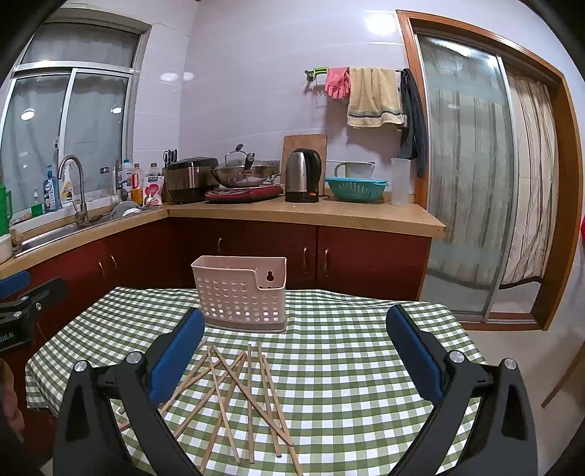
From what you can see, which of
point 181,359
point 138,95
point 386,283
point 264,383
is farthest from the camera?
point 138,95

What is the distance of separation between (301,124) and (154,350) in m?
1.333

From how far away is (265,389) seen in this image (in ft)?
0.976

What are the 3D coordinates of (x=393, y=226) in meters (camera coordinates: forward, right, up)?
(0.615, 0.292, 0.060)

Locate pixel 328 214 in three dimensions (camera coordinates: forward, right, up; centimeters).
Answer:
(68.2, 10.4, 9.9)

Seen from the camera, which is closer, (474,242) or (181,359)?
(181,359)

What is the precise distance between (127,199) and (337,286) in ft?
4.154

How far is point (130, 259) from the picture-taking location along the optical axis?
30.30 inches

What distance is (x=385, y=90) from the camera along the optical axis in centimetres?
86.1

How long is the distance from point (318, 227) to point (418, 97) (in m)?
0.881

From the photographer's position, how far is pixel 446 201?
1.210 metres

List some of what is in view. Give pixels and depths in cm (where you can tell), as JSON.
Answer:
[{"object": "holder", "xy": [241, 292], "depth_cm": 41.1}, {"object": "sliding glass door", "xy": [464, 182]}]

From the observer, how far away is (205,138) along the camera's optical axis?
4.645 feet

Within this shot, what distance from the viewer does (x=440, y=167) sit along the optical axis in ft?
3.830

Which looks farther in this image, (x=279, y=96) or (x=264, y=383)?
(x=279, y=96)

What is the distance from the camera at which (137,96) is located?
1.022 metres

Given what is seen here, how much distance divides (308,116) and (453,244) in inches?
49.47

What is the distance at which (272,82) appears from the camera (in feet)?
3.721
